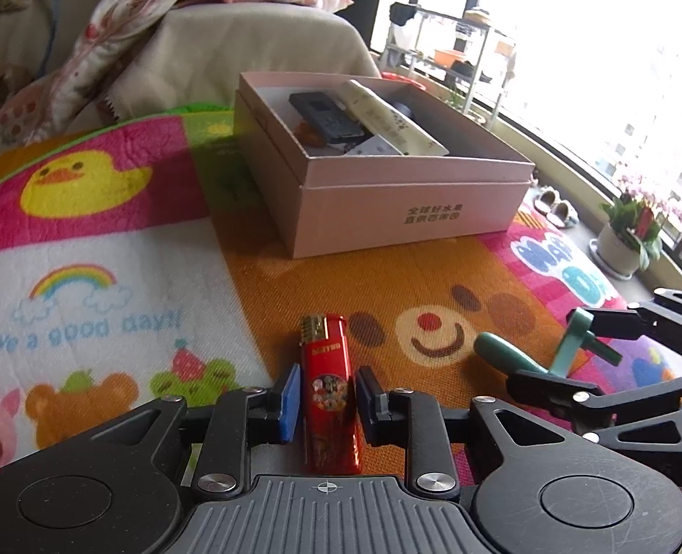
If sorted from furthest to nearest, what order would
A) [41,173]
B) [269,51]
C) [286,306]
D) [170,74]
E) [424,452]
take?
[269,51] → [170,74] → [41,173] → [286,306] → [424,452]

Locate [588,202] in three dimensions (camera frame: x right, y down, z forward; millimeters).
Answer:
(1340, -404, 1650)

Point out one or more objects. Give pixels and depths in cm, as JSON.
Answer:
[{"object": "potted plant", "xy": [628, 240], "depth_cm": 125.7}, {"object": "mat", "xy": [76, 235], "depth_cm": 20.3}, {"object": "red lighter", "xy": [329, 394], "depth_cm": 13.9}, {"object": "open pink box", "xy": [403, 205], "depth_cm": 23.1}]

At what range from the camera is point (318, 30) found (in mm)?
394

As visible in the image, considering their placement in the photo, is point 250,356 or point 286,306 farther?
point 286,306

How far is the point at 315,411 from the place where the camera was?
0.135 metres

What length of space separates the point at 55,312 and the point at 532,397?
0.251 m

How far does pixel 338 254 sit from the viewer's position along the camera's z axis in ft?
0.780

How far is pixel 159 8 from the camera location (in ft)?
1.042

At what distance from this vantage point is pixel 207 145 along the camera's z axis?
1.058 feet

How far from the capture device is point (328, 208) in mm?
208

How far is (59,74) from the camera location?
1.015 ft

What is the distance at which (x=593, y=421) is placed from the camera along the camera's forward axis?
0.386 ft

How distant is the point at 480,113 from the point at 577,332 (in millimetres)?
2415

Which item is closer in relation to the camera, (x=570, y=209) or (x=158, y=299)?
(x=158, y=299)

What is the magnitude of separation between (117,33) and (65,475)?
1.587ft

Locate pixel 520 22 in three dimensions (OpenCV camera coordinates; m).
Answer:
(1.223, -1.706, 1.833)

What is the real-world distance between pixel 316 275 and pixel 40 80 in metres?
0.688
